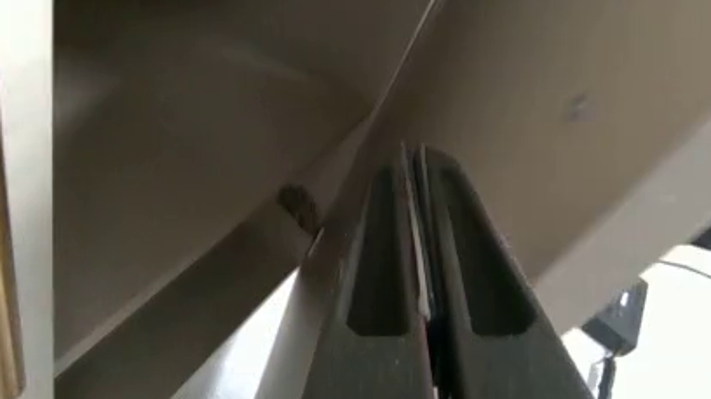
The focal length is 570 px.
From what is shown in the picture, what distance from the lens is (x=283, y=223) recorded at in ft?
2.290

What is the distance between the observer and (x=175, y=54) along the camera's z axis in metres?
0.509

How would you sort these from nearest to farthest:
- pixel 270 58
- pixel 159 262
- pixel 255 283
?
pixel 159 262
pixel 270 58
pixel 255 283

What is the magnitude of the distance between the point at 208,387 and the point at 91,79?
43.8 centimetres

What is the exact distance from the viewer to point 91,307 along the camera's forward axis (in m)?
0.331

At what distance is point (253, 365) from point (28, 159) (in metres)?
0.677

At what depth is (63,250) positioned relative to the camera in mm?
347

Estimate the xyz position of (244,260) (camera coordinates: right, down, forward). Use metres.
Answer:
(-0.139, 0.076, 0.726)

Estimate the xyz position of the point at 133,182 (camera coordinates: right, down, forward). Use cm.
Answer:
(-15.5, -1.2, 40.1)

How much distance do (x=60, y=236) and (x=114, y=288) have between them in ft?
0.157

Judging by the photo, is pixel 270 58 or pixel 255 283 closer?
pixel 270 58

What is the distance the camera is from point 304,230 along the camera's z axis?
0.679 m

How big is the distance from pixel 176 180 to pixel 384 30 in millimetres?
228

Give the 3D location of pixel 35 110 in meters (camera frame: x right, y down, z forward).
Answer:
(-0.077, -0.021, 0.138)

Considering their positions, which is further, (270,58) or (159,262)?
(270,58)

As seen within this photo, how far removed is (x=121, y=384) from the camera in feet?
1.896

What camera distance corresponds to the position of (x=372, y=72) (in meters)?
0.539

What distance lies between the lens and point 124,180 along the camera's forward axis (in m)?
0.399

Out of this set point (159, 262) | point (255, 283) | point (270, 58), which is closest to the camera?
point (159, 262)

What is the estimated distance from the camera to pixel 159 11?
54.0cm

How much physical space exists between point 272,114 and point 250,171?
75 millimetres

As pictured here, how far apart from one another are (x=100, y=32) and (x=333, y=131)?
217 mm
